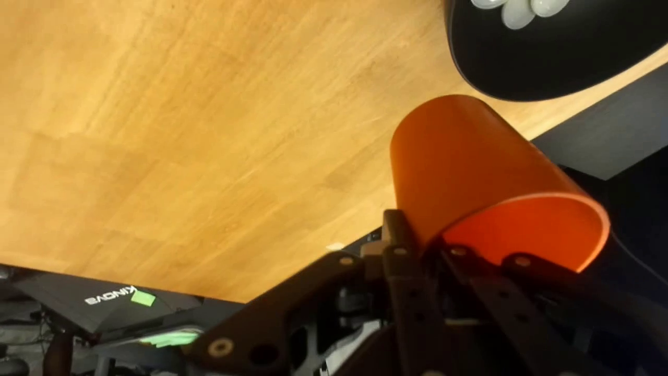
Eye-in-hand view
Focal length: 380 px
which one closer to camera, the spot at x=27, y=225 or the dark case seen at x=94, y=309?
Answer:
The spot at x=27, y=225.
Who's farther from the camera here, the spot at x=507, y=257 or the spot at x=198, y=171?
Answer:
The spot at x=198, y=171.
Depth of the spot at x=307, y=333 from the viewer (millimetres)?
Answer:
103 mm.
Estimate the extra distance from the camera to the spot at x=180, y=131 compared with the spot at x=519, y=26. (in millimetres)
Answer:
60 mm.
Can you tell how far the spot at x=197, y=208 is from the camera (millimetres)?
Answer:
457 mm.
